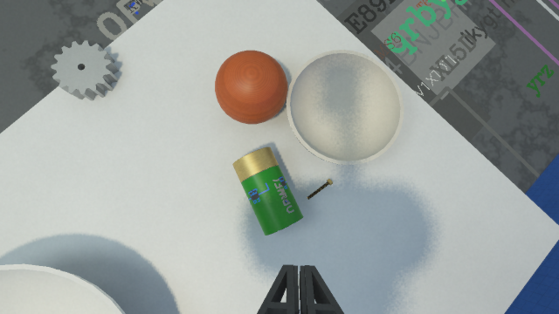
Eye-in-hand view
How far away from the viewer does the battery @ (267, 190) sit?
About 23.9 cm.
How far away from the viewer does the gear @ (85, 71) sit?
About 25.8 cm.
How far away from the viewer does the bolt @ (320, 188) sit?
About 27.2 cm.
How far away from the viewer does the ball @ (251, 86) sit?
About 22.7 cm.
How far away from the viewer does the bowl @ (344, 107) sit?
About 28.4 cm.
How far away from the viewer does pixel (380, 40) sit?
About 30.3 cm.
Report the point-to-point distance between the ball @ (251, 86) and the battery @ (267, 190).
About 7.5 cm.
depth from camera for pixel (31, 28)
About 27.7 cm.
